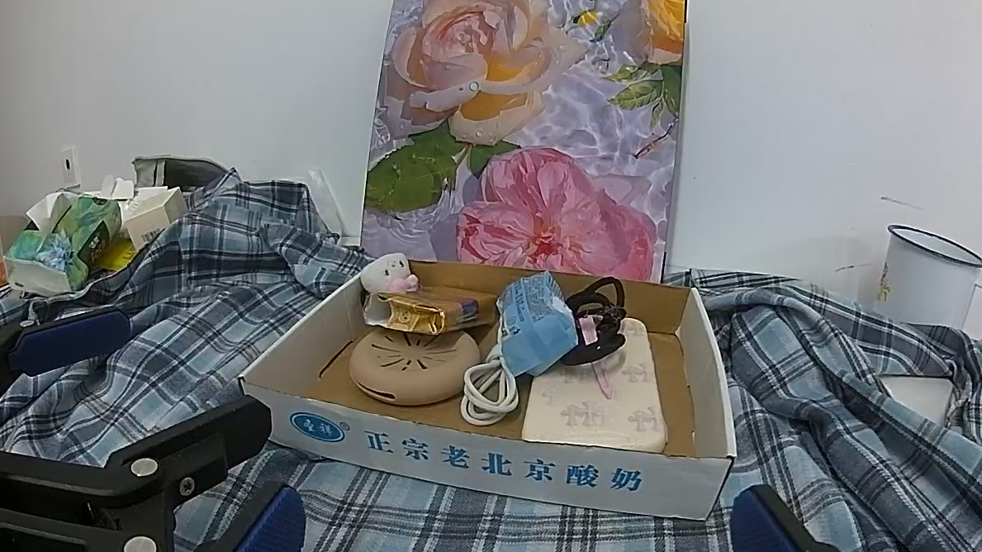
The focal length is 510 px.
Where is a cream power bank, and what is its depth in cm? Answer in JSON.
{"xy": [599, 408], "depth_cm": 26.3}
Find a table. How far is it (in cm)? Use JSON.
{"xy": [921, 400], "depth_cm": 29.2}
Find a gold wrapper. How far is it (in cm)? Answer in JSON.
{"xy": [417, 313], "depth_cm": 30.4}
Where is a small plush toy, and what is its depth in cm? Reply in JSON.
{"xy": [392, 276], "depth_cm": 35.1}
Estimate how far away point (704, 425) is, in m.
0.249
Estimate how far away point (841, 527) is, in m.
0.182
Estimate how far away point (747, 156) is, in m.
0.454
